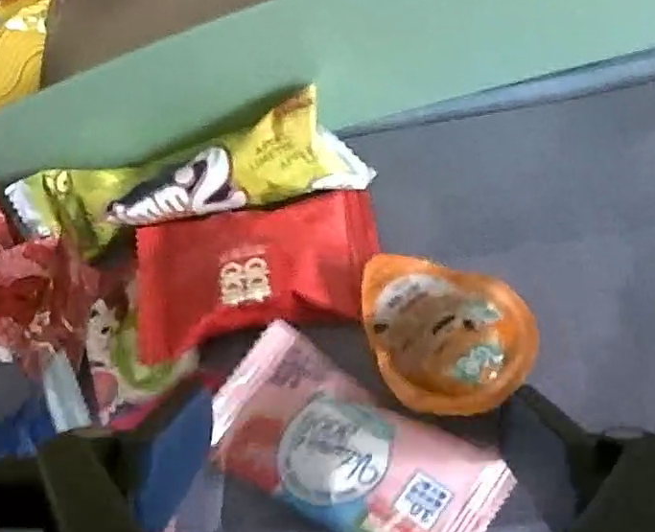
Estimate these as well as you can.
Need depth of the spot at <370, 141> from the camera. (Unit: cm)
The camera is 22.5 cm from the spot at <370, 141>.
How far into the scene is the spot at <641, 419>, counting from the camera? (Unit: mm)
Maybe 153 mm.
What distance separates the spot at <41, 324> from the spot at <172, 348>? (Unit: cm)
Best guess: 5.7 cm.
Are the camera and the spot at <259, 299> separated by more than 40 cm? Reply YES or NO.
NO
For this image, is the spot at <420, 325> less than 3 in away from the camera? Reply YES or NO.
NO
